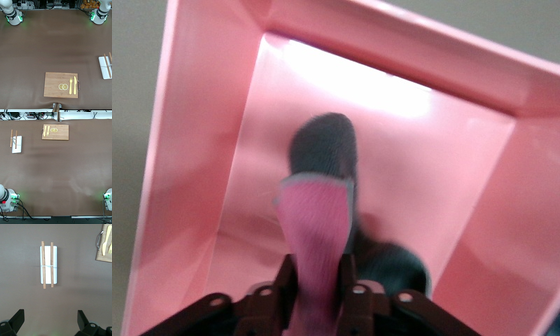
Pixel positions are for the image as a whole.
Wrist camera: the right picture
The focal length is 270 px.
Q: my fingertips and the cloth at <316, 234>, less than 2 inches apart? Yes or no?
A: yes
